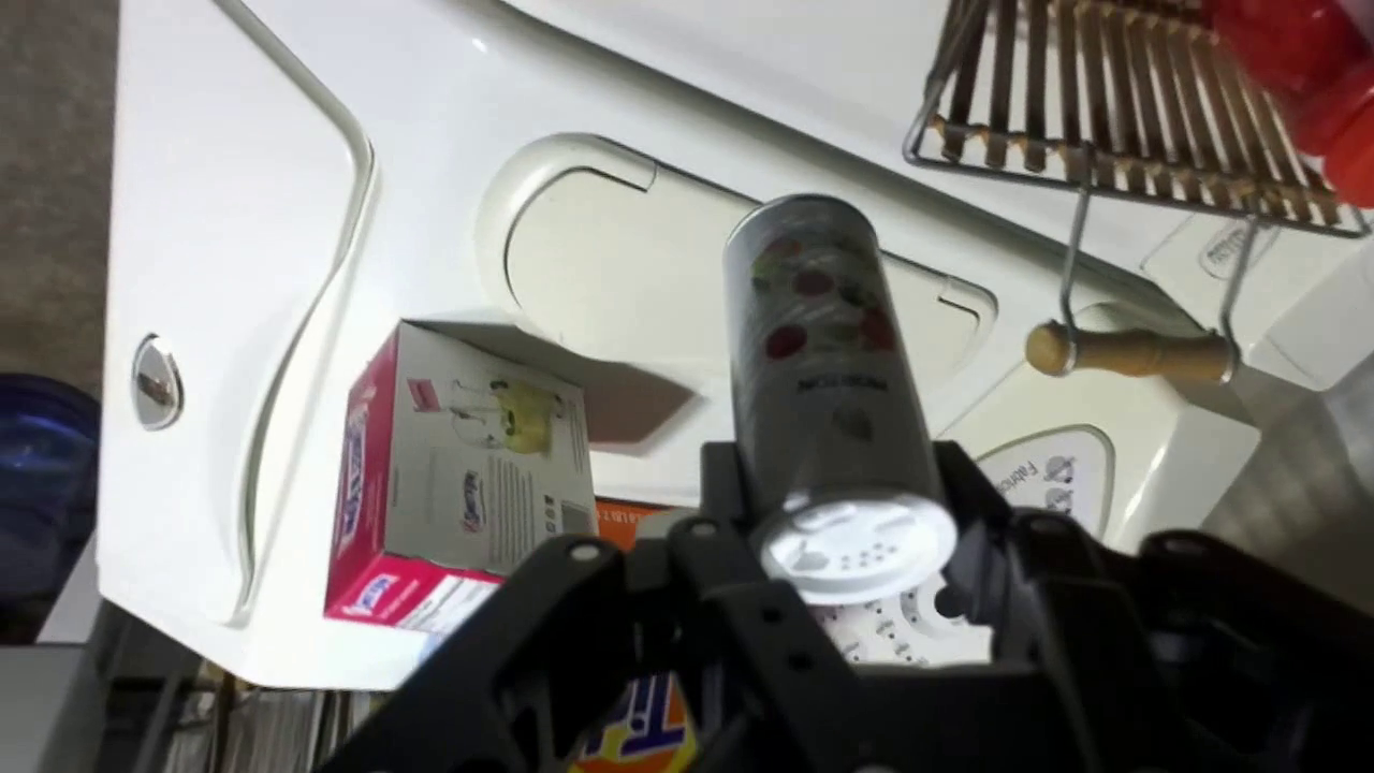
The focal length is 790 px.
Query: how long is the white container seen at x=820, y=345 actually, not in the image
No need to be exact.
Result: 97 mm end to end.
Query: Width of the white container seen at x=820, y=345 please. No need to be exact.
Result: My estimate is 38 mm.
